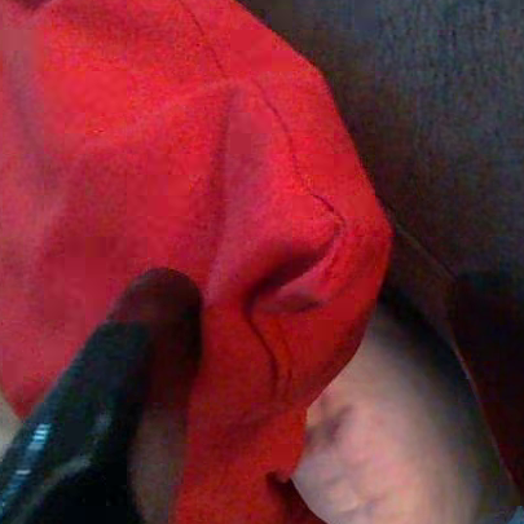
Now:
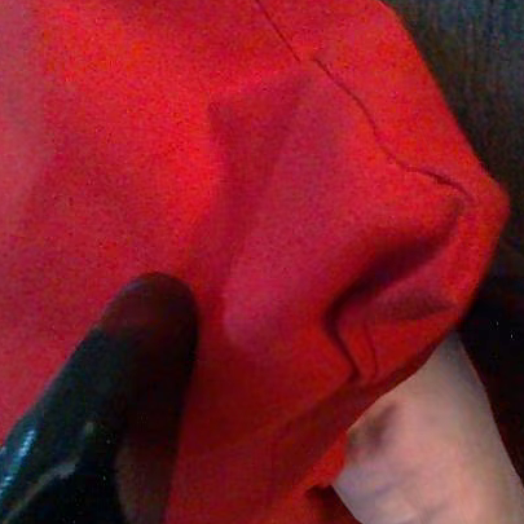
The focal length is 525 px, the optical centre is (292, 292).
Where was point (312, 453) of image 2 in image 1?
[266, 417]
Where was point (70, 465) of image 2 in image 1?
on the gripper
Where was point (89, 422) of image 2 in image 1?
on the gripper
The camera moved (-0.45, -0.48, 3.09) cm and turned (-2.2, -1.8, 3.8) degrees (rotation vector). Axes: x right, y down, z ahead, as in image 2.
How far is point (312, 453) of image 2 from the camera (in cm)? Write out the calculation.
Match in image 1: (266, 417)
Lens distortion: small
Without the rotation = (266, 417) rotated by (2.2, 1.8, -3.8) degrees = (290, 397)
Shift in y = 397 - 453 = -56 px
Pixels from centre = 397 - 292 = 105 px
Depth = (focal length · move down - pixels from centre · move ahead) / shift = (525 · (-0.48) - 105 · 3.09) / (-56) = (-252 - 324.45) / (-56) = -576.45 / (-56) = 10.3 cm
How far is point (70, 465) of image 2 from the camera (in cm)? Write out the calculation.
Match in image 1: it moves with the camera, so can't triangulate
Depth ≈ 5.6 cm
